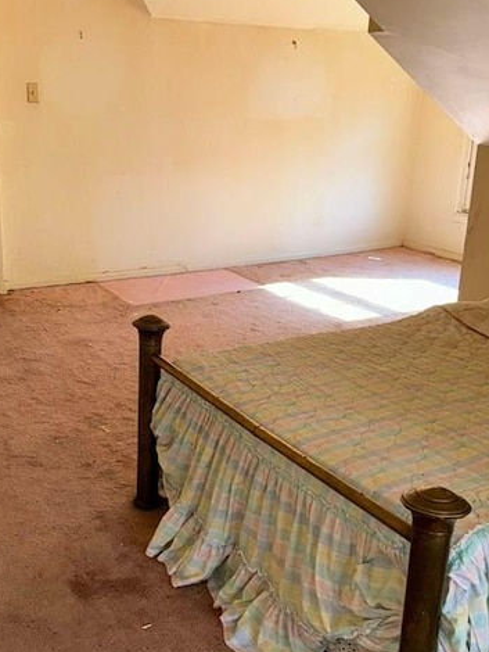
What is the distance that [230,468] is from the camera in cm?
218

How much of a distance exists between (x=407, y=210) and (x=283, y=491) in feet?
16.7

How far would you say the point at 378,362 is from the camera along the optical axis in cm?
259

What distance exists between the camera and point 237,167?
228 inches

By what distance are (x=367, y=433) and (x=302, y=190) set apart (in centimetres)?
428

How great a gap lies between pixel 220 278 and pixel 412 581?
415 centimetres

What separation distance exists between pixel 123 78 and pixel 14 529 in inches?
135

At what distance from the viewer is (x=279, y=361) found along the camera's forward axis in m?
2.52

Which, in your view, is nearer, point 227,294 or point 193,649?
point 193,649

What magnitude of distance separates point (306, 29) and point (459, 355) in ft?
12.5

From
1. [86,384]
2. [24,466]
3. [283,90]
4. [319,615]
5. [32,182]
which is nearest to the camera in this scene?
[319,615]

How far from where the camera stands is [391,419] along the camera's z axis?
2.15 meters

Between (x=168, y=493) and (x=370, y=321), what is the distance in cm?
247

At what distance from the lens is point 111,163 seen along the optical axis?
525cm

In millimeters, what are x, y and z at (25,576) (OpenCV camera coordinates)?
(-626, 715, 2285)

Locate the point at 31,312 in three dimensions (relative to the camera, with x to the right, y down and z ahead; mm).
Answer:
(-1232, -75, 4676)

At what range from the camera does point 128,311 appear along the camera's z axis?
476cm

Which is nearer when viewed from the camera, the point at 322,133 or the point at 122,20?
the point at 122,20

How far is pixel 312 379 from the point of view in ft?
7.86

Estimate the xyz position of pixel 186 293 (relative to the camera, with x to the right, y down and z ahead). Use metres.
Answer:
(-0.37, -0.20, 5.19)

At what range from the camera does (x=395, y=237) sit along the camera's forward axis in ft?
22.2

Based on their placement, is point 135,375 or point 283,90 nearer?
point 135,375

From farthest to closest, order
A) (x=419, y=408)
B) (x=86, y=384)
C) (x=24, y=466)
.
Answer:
(x=86, y=384)
(x=24, y=466)
(x=419, y=408)
